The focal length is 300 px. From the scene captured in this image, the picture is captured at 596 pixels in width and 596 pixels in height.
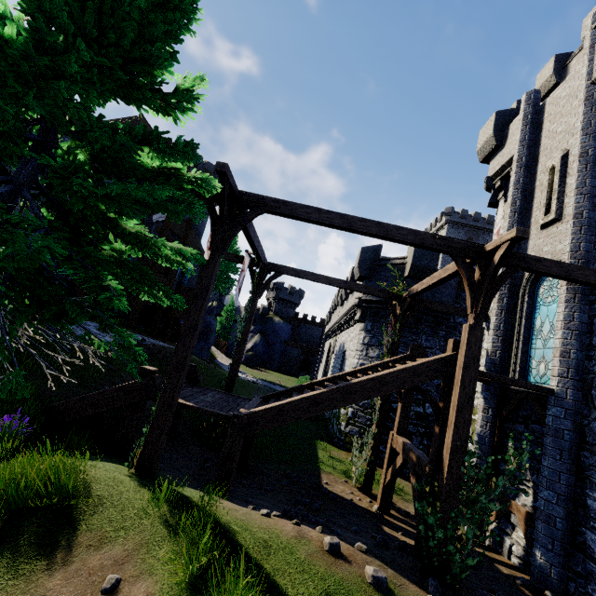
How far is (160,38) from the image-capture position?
373cm

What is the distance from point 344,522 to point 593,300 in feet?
28.8

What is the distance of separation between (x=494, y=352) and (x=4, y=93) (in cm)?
1308

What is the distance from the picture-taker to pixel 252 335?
57.1 metres

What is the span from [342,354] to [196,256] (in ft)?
66.0

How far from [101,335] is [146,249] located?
39.5 feet

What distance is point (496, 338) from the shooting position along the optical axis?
1058 centimetres

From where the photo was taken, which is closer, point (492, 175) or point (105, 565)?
point (105, 565)

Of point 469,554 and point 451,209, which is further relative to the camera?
point 451,209

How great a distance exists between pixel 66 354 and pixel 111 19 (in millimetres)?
10954

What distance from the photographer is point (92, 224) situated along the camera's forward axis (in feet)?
15.5

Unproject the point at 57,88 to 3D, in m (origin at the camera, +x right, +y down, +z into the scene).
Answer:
(-2.51, -2.19, 3.11)

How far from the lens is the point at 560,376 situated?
7.55 meters

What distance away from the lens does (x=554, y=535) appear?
682 cm

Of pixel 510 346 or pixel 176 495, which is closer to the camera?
pixel 176 495

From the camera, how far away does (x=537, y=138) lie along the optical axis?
11.8m

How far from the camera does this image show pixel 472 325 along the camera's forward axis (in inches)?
256

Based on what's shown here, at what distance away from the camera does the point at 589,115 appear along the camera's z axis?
8.80 meters

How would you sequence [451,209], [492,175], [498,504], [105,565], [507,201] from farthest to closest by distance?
[451,209] → [492,175] → [507,201] → [498,504] → [105,565]

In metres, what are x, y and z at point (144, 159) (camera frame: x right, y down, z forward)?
(-2.11, -1.91, 4.11)

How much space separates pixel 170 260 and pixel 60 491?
424cm

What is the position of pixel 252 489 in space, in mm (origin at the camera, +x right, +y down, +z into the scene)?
(-1312, 5559, 8656)

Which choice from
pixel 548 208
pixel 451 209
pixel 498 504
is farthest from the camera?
pixel 451 209
